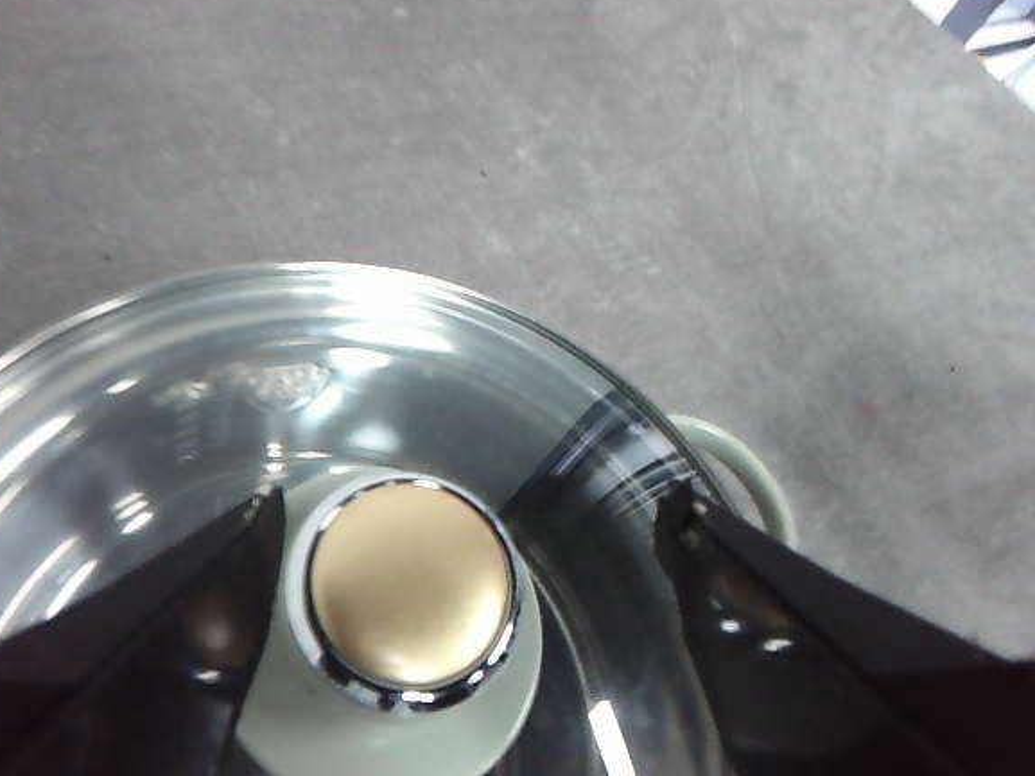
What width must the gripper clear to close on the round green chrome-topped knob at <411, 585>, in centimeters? ~3.9 centimeters
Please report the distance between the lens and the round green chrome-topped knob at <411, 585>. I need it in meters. ~0.153 meters
